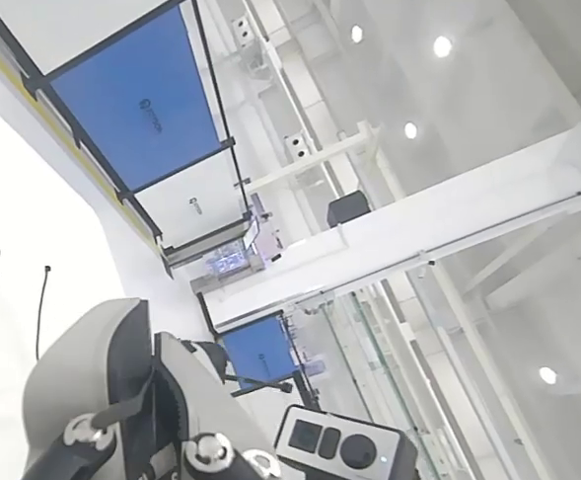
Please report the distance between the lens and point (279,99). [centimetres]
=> Approximately 499.5 centimetres.
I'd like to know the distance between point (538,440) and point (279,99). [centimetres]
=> Approximately 400.2 centimetres.
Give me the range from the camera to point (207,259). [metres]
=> Somewhere near 3.661 metres.
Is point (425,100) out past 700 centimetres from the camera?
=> No
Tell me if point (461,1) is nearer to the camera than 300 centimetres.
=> No
